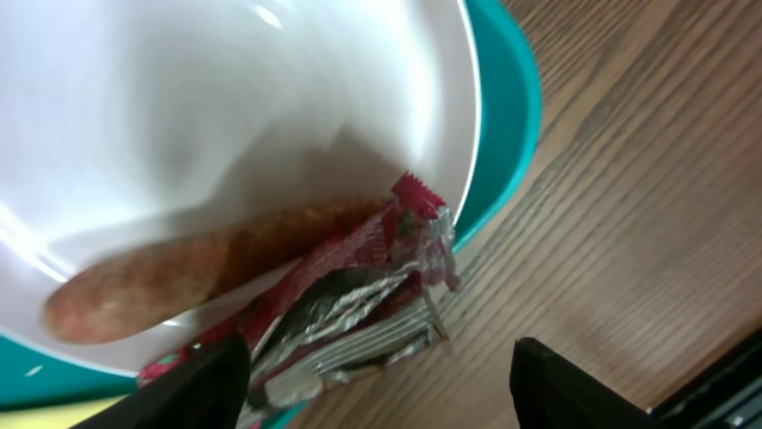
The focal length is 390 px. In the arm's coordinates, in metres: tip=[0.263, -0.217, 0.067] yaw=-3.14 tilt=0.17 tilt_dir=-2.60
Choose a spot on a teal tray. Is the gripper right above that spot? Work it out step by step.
Teal tray: at (64, 383)
Where the gripper would land: (378, 352)
Gap right in the image ≈ -0.127 m
Gap up in the image ≈ -0.062 m
Image right, in the arm's axes = (cos(yaw), sin(yaw)) = (cos(-3.14), sin(-3.14)) = (-1.000, -0.002)
Image up, in the arm's axes = (-sin(yaw), cos(yaw)) = (0.002, -1.000)
Move = gap right * image right + gap up * image up = -0.127 * (-1.000, -0.002) + (-0.062) * (0.002, -1.000) = (0.127, 0.062) m
Goal = tip + move = (0.263, -0.217) + (0.127, 0.062) = (0.390, -0.155) m
Length of the move = sqrt(0.127^2 + 0.062^2) = 0.141 m
Lined up (within 0.02 m)? 0.141 >= 0.02, so no
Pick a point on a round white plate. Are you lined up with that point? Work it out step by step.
Round white plate: at (203, 112)
Where the gripper would land: (378, 352)
Gap right in the image ≈ -0.052 m
Gap up in the image ≈ 0.051 m
Image right, in the arm's axes = (cos(yaw), sin(yaw)) = (cos(-3.14), sin(-3.14)) = (-1.000, -0.002)
Image up, in the arm's axes = (-sin(yaw), cos(yaw)) = (0.002, -1.000)
Move = gap right * image right + gap up * image up = -0.052 * (-1.000, -0.002) + 0.051 * (0.002, -1.000) = (0.052, -0.051) m
Goal = tip + move = (0.263, -0.217) + (0.052, -0.051) = (0.315, -0.268) m
Length of the move = sqrt(0.052^2 + (-0.051)^2) = 0.073 m
Lined up (within 0.02 m)? 0.073 >= 0.02, so no
